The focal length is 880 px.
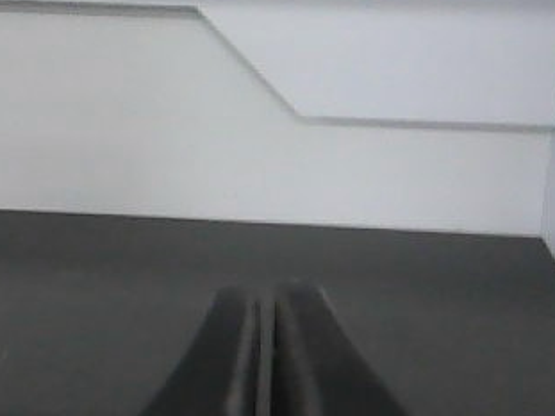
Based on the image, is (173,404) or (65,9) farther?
(65,9)

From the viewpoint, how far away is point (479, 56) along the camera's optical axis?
2.802 feet

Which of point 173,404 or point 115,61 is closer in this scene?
point 173,404

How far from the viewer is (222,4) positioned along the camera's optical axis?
85.5 cm

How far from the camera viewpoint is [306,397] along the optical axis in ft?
0.301

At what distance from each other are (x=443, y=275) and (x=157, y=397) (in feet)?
2.509

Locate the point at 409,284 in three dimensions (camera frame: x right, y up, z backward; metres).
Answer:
(0.121, -0.069, -0.819)

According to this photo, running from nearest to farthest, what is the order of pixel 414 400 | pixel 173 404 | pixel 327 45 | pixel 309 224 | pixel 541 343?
1. pixel 173 404
2. pixel 414 400
3. pixel 541 343
4. pixel 327 45
5. pixel 309 224

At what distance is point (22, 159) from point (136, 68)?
166 millimetres

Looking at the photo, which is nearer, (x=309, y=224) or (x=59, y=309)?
(x=59, y=309)

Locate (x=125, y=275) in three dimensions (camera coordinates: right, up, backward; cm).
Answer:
(-14.0, -6.3, -82.8)

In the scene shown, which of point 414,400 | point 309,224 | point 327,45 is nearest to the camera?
point 414,400

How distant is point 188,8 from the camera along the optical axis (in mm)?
865

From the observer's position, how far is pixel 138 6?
2.853 feet

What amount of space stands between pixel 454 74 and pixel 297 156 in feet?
0.596

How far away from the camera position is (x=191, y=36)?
88.0cm

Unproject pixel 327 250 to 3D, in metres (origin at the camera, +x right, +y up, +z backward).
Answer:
(0.050, -0.042, -0.886)

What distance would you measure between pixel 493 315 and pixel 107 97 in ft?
1.441

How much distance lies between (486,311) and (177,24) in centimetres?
40.4

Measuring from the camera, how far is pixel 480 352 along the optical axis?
2.333 ft

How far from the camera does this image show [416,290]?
81.2 cm

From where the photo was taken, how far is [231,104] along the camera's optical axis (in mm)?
905

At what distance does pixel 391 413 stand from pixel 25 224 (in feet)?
2.920
